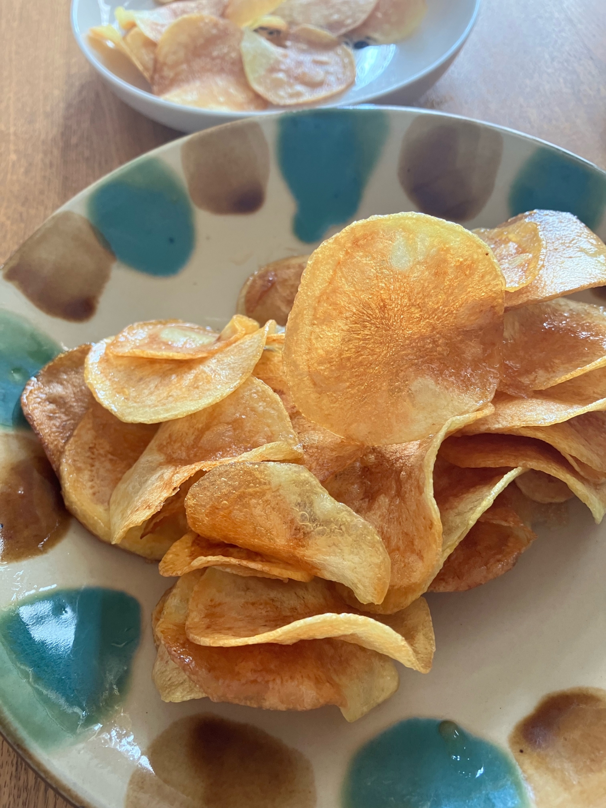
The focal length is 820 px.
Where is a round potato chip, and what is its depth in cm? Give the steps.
Pixel: (395, 329)
Opposite edges: (327, 428), (464, 229)
Span in pixels = √((464 - 327)² + (428 - 229)²) = 242 px
Real span ≈ 5.9 cm
Distance = focal length · real span / span in pixels = 820 · 5.9 / 242 = 20.0 cm
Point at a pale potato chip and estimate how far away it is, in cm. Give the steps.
Pixel: (301, 618)
Opposite edges: (190, 601), (432, 637)
Span in pixels = √((432 - 190)² + (637 - 601)²) = 245 px
Real span ≈ 5.6 cm
Distance = focal length · real span / span in pixels = 820 · 5.6 / 245 = 18.7 cm
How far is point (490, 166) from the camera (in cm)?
25.5
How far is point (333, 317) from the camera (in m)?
0.200
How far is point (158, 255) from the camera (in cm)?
25.9
